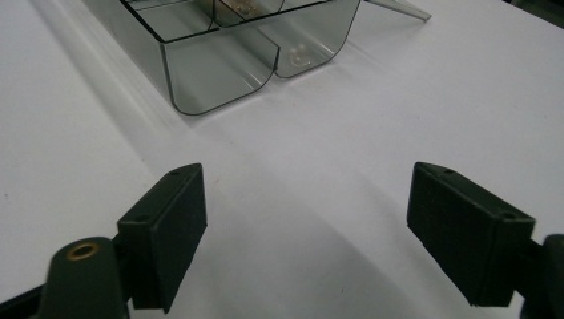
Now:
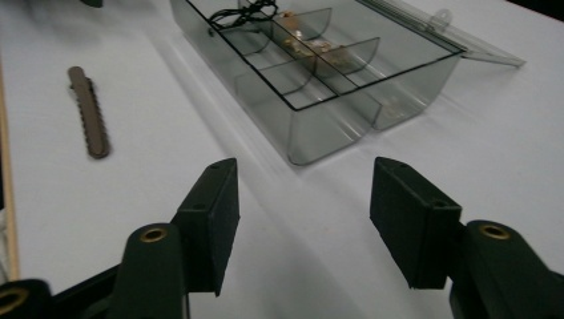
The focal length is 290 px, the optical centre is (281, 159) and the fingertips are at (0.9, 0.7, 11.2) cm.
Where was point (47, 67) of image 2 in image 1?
out of view
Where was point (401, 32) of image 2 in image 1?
out of view
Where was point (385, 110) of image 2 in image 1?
[291, 58]
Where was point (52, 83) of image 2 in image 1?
out of view
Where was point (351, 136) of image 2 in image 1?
[252, 83]
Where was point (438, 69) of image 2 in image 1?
[340, 11]
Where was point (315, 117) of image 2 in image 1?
[196, 56]
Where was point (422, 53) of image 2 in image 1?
out of view
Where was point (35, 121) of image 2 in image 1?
out of view
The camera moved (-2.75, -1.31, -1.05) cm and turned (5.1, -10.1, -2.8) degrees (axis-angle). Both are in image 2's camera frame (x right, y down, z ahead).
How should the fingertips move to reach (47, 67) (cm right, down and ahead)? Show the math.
Match in image 1: out of view, so can't triangulate
Depth by eye ≈ 21.2 cm
Right of the camera ≈ -17.3 cm
Down from the camera ≈ -6.8 cm
Offset = (right, down, depth) - fingertips = (-17.3, -6.8, 21.2) - (0.9, 0.7, 11.2) = (-18.2, -7.5, 10.0) cm
Would the fingertips close on that exact spot? no
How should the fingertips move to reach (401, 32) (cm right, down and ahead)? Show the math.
Match in image 1: out of view, so can't triangulate
Depth by eye ≈ 20.1 cm
Right of the camera = (x - centre x) · depth / focal length = (401 - 281) · 20.1 / 290 = 8.3 cm
Down from the camera = (y - centre y) · depth / focal length = (32 - 159) · 20.1 / 290 = -8.8 cm
Offset = (right, down, depth) - fingertips = (8.3, -8.8, 20.1) - (0.9, 0.7, 11.2) = (7.4, -9.5, 8.9) cm
Would the fingertips close on that exact spot? no
